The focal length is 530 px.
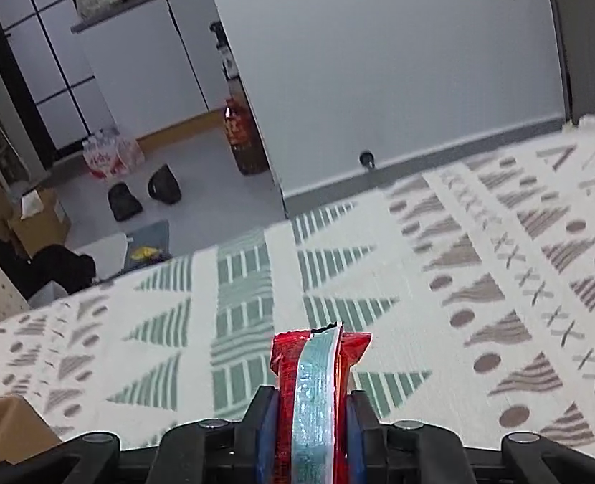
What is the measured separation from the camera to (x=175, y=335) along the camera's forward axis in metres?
0.463

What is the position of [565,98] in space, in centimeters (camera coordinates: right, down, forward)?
(80.5, -44.3, 143.3)

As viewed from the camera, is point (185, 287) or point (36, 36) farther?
point (36, 36)

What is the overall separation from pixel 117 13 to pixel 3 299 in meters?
1.884

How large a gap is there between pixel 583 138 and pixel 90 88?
2968 mm

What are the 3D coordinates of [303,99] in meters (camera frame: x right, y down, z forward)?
(0.015, -0.386, 1.414)

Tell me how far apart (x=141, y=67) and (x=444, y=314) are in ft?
7.955

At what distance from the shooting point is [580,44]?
1.239m

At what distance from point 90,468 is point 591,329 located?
318 millimetres

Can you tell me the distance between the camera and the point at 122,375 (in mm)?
438

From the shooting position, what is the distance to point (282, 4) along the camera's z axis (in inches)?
50.29

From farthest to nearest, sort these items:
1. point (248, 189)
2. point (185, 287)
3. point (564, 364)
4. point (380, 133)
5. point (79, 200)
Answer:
point (79, 200) > point (248, 189) > point (380, 133) > point (185, 287) > point (564, 364)

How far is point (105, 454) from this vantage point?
84 millimetres

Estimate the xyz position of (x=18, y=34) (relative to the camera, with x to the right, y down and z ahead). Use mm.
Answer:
(-1649, -1248, 2694)

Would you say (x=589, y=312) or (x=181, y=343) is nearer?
(x=589, y=312)

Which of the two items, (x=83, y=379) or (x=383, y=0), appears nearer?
(x=83, y=379)

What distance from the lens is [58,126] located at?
3.005 meters

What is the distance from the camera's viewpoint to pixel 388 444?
0.320ft

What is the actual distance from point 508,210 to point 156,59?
2.334 meters

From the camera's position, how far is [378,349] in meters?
0.363

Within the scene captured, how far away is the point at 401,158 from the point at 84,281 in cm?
101.5

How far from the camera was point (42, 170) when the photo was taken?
3.051 metres

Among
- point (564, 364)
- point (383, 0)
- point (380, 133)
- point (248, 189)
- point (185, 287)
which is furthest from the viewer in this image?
point (248, 189)
